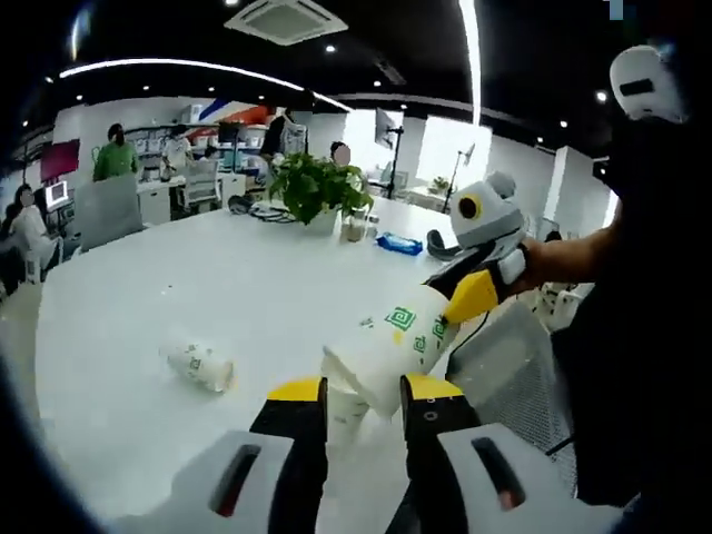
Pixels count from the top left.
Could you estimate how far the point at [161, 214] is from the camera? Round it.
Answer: It's about 189 centimeters away.
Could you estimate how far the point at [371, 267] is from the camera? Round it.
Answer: It's about 71 centimeters away.
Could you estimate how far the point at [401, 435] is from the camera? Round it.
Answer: It's about 25 centimeters away.
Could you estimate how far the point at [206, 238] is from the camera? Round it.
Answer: It's about 72 centimeters away.
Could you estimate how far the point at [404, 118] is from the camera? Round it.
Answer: It's about 507 centimeters away.
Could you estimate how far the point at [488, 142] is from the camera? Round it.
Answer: It's about 442 centimeters away.
